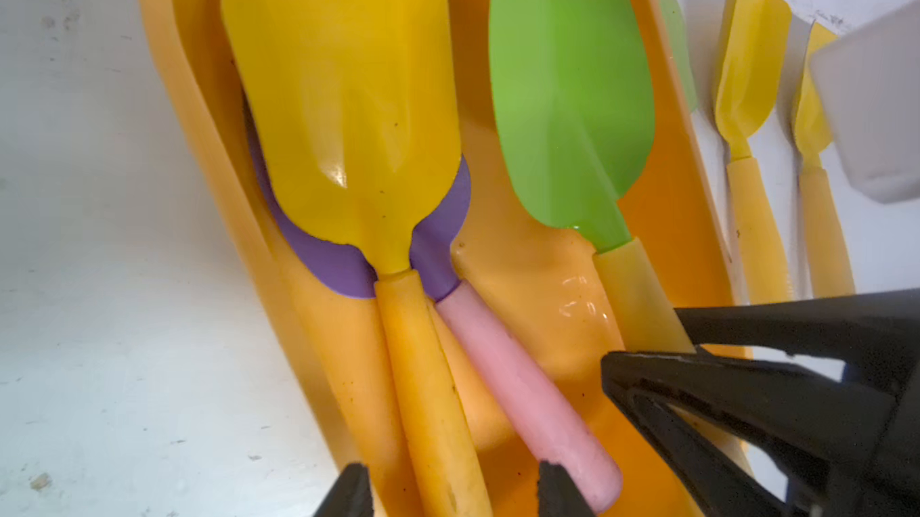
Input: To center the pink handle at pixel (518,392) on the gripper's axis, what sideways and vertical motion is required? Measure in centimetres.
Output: 2.0 to the right, 3.7 down
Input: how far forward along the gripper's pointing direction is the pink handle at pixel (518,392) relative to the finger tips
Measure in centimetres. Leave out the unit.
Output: 6.2
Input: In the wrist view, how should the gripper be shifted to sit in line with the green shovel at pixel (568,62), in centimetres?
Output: 3.3 to the right, 6.8 up
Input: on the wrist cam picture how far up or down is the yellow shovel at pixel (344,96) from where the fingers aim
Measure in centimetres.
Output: 6.0 up
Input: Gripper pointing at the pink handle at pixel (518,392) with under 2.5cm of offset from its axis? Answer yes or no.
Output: No.
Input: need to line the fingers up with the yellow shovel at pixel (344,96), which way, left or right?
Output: left
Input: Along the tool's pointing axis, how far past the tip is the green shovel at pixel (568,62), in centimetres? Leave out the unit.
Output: 8.7
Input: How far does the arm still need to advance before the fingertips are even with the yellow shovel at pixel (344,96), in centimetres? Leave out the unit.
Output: 7.5
